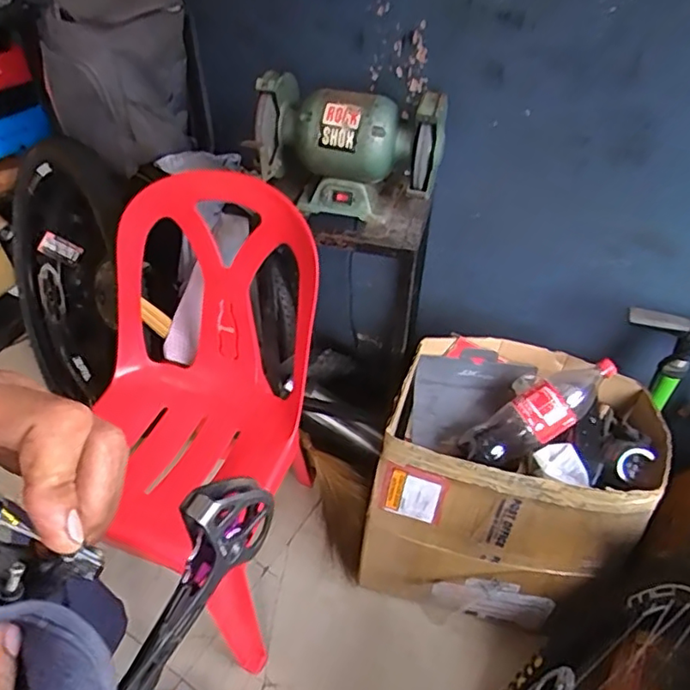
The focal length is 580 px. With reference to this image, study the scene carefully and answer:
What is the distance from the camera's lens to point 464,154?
1.062 meters

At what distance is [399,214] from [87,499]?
86.1cm

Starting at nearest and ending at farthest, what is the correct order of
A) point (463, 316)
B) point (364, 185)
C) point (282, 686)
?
1. point (364, 185)
2. point (282, 686)
3. point (463, 316)

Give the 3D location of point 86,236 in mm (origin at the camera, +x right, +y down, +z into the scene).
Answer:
(-696, -292, 1566)

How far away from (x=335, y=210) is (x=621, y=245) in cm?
49.6

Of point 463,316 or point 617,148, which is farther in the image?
point 463,316

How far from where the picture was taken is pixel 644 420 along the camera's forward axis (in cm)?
99.8

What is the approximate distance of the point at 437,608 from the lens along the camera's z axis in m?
1.208

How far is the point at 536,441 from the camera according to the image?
1003 mm

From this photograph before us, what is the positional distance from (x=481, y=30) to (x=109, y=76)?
2.284 ft

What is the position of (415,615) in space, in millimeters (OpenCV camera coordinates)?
(146, 559, 1201)

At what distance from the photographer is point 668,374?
0.997 metres

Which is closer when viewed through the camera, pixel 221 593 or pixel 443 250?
pixel 221 593

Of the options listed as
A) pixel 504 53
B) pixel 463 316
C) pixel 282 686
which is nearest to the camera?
pixel 504 53

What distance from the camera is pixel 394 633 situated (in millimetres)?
1184

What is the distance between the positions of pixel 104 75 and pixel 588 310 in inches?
40.50

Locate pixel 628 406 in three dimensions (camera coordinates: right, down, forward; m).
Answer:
(0.523, 0.113, 1.074)

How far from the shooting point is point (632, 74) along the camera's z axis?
844 mm

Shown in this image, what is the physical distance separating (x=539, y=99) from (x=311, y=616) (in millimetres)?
1061

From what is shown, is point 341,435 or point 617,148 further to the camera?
point 341,435

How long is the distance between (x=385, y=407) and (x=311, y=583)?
1.452ft

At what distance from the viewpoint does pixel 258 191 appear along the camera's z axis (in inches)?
36.78

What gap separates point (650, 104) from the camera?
0.858 metres
